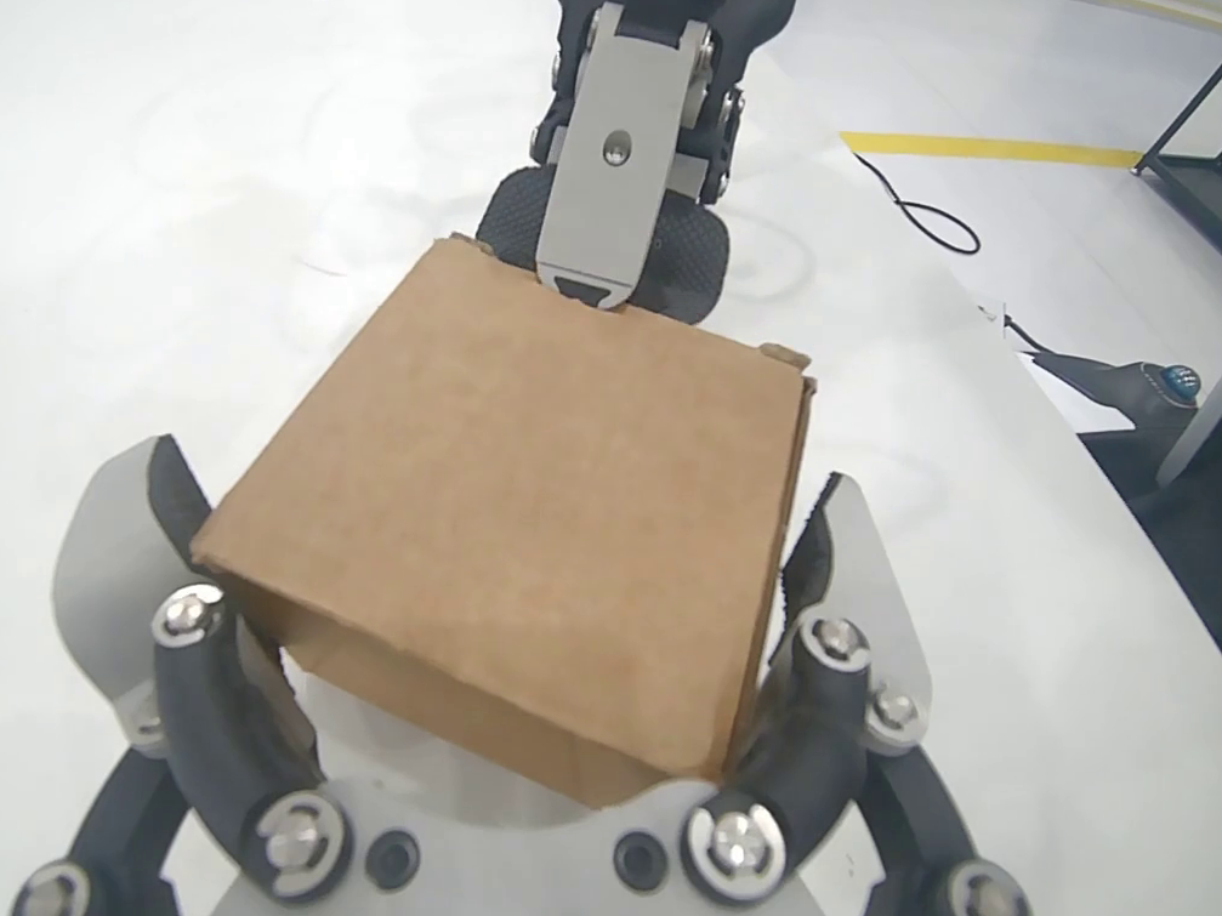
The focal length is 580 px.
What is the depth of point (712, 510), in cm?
9.2
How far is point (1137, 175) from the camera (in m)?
1.623
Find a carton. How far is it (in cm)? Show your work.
Pixel: (523, 482)
Edge pixels: (274, 435), (772, 608)
Size in pixels = √((772 − 274)² + (608 − 435)²) = 527 px
True size ≈ 8.2 cm
Depth = focal length × true size ÷ size in pixels = 580 × 8.2 ÷ 527 = 9.0 cm
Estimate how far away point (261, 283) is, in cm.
22.5
